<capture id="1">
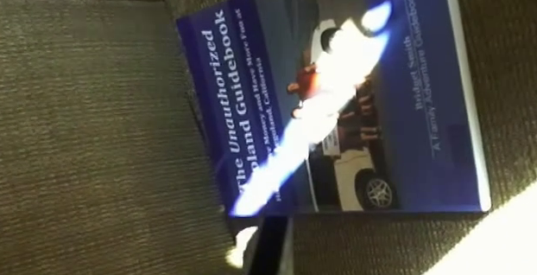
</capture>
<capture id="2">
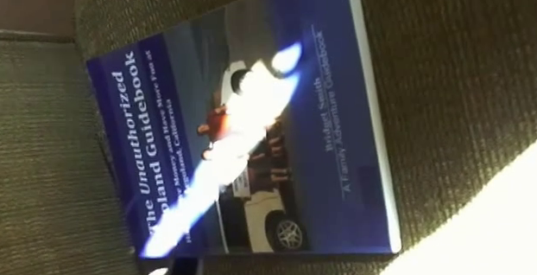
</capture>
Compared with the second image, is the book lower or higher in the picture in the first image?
Higher.
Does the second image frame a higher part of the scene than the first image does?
Yes.
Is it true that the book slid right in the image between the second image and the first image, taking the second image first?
Yes.
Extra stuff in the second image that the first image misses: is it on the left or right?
Right.
